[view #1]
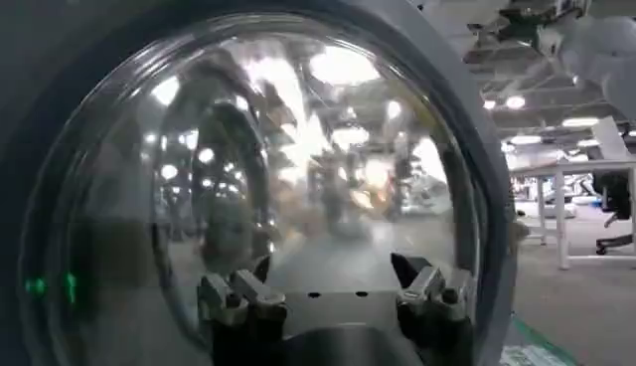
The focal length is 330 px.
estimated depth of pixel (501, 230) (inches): 15.4
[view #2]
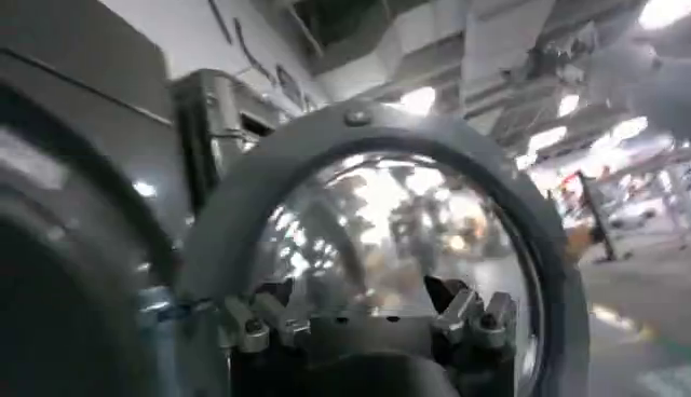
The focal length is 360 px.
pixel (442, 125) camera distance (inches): 19.8
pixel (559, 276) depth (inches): 20.2
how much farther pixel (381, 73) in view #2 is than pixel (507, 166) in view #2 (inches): 195.5
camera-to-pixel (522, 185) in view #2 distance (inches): 20.4
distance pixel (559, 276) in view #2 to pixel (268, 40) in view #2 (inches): 149.8
